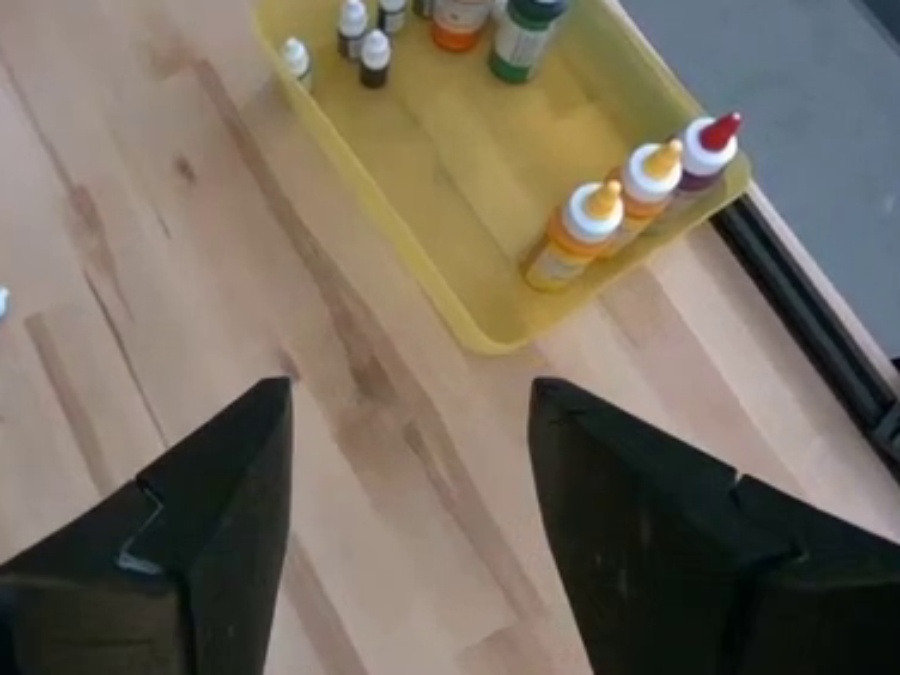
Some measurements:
> In standard image pixel coordinates, would the check x(the white cap at pixel (374, 44)) < x(the red cap at pixel (721, 132)) pass?
1: no
2: yes
2
> If I nudge the red cap at pixel (721, 132) away from the white cap at pixel (374, 44), which way does it travel in the photo, right or left?
1: right
2: left
1
